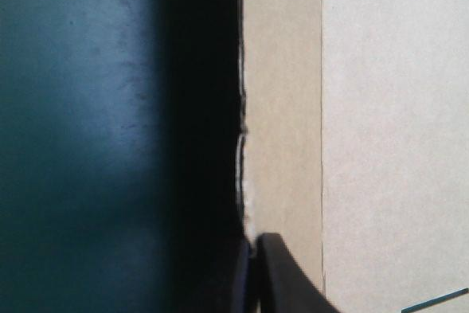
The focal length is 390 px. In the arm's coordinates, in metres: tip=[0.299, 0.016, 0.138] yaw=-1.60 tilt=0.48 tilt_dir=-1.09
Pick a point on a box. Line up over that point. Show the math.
Box: pixel (398, 147)
Going straight down, the gripper lands at: (193, 211)
Gap right in the picture ~ 0.124 m
Gap up in the picture ~ 0.021 m
Picture right, in the arm's axes = (cos(yaw), sin(yaw)) = (cos(-1.60), sin(-1.60)) = (-0.029, -1.000)
Picture up, in the arm's axes = (-sin(yaw), cos(yaw)) = (1.000, -0.029)
Move = gap right * picture right + gap up * picture up = 0.124 * (-0.029, -1.000) + 0.021 * (1.000, -0.029) = (0.017, -0.125) m
Goal = tip + move = (0.299, 0.016) + (0.017, -0.125) = (0.316, -0.109) m
Distance to move = sqrt(0.017**2 + (-0.125)**2) = 0.126 m
Lined up to begin with (within 0.02 m)? 0.126 >= 0.02, so no
